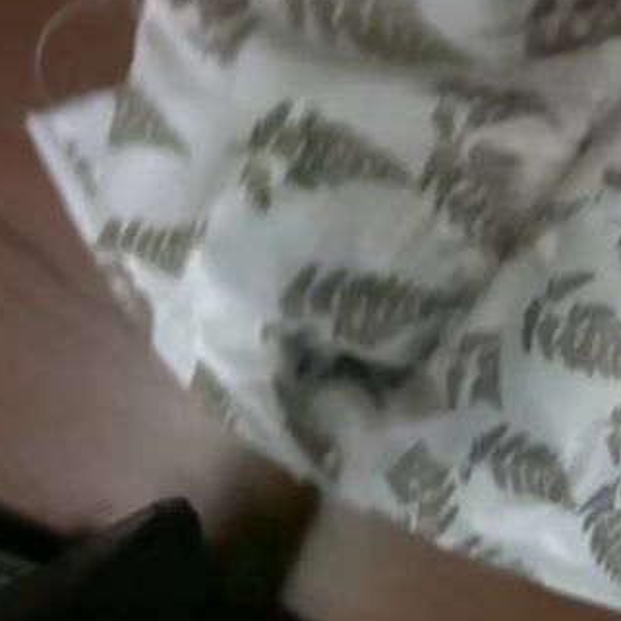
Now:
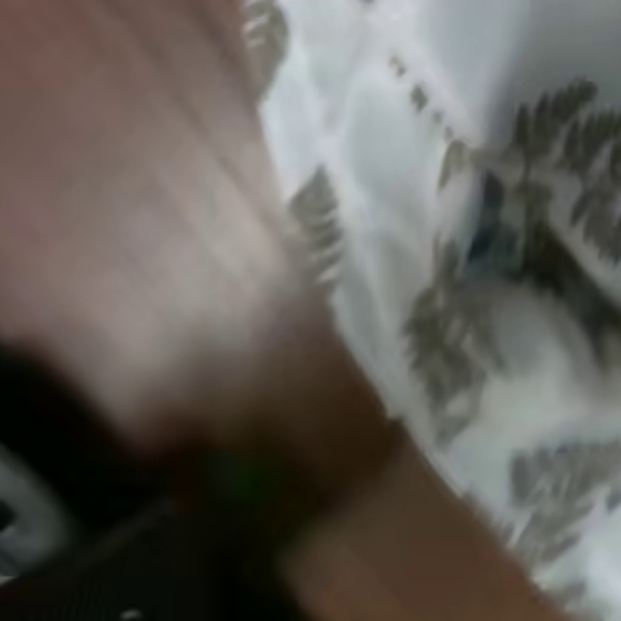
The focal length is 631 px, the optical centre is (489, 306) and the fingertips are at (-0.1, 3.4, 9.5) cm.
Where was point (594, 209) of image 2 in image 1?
[346, 325]
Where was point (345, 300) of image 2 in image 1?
[245, 424]
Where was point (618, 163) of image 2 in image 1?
[346, 296]
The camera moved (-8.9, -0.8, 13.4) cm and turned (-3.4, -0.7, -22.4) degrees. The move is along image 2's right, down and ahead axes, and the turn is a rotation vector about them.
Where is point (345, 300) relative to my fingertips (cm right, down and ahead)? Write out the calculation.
Same point in image 1: (245, 424)
Lens distortion: small
With the camera's turn undone = (245, 424) rotated by (3.4, 0.7, 22.4) degrees = (236, 287)
Shift in x = 236 - 345 = -109 px
Pixels from centre = 236 - 489 = -253 px
Depth = (focal length * move right - pixels from centre * move ahead) / shift = (631 * (-8.9) - (-253) * 13.4) / (-109) = (-5615.9 - (-3390.2)) / (-109) = -2225.7 / (-109) = 20.4 cm
Right of the camera = (x - centre x) * depth / focal length = (345 - 489) * 20.4 / 631 = -4.7 cm
Down from the camera = (y - centre y) * depth / focal length = (300 - 306) * 20.4 / 631 = -0.2 cm
From the fingertips = (right, down, depth) - fingertips = (-4.7, -0.2, 20.4) - (-0.1, 3.4, 9.5) = (-4.6, -3.6, 10.9) cm
If I closed now, would that point be between the fingertips? no
